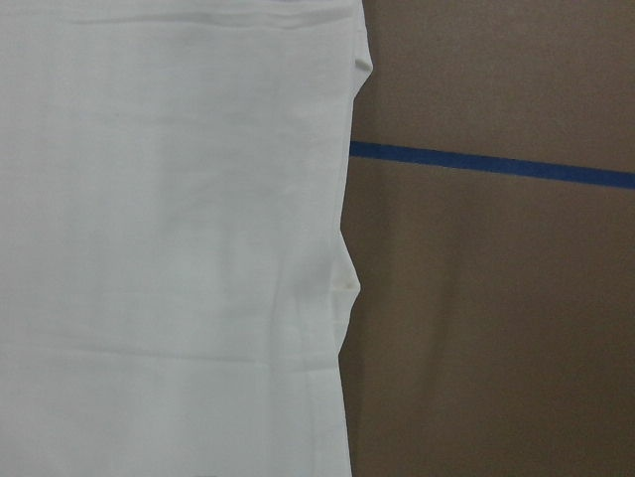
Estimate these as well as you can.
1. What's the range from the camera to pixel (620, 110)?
Approximately 0.288 metres.
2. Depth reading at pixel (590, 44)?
0.292 metres from the camera.
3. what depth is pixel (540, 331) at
Its depth is about 0.285 metres.
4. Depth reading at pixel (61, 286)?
Estimated at 0.314 metres.
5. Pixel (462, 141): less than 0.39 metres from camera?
yes
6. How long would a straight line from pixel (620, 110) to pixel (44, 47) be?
I get 0.393 metres.
